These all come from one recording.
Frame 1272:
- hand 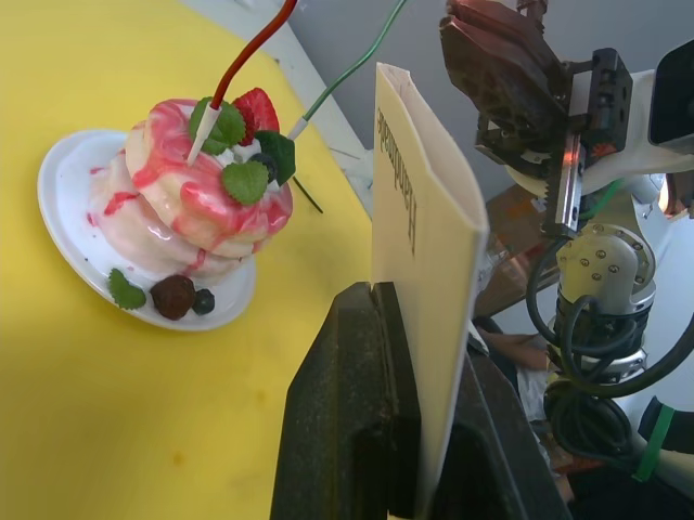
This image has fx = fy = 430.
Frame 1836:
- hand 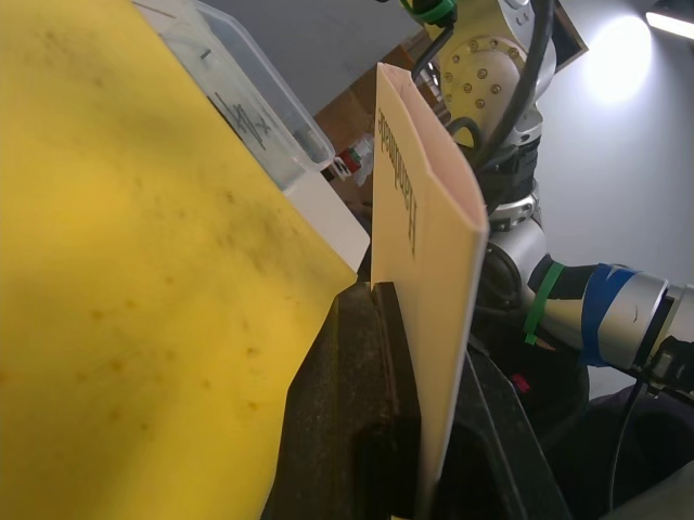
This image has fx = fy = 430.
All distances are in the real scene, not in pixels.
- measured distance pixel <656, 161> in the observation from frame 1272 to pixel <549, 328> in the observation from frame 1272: 17.0 cm
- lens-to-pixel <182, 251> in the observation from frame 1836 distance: 25.0 cm
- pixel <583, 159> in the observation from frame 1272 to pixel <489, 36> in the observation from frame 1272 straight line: 7.0 cm
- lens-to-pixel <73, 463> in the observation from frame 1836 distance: 13.9 cm
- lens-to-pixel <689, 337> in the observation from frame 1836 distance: 26.3 cm
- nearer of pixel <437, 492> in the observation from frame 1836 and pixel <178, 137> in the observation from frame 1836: pixel <437, 492> in the observation from frame 1836
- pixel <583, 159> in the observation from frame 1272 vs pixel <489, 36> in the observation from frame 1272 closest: pixel <489, 36> in the observation from frame 1272
